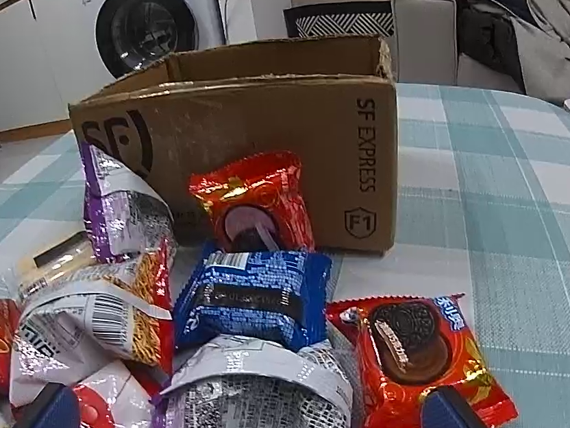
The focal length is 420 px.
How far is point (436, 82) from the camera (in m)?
1.10
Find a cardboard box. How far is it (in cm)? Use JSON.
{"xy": [323, 100], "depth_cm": 18.6}
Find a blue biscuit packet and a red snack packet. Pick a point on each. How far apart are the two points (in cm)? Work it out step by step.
Blue biscuit packet: pixel (270, 295), depth ≈ 19.5 cm
Red snack packet: pixel (255, 205), depth ≈ 20.9 cm
Offset in the image plane ≈ 4.5 cm
Depth offset = 20.9 - 19.5 = 1.4 cm
Straight-line distance = √(offset in the image plane² + depth offset²) = √(4.5² + 1.4²) = 4.7 cm
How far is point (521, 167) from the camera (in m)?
0.30
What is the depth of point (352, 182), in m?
0.21
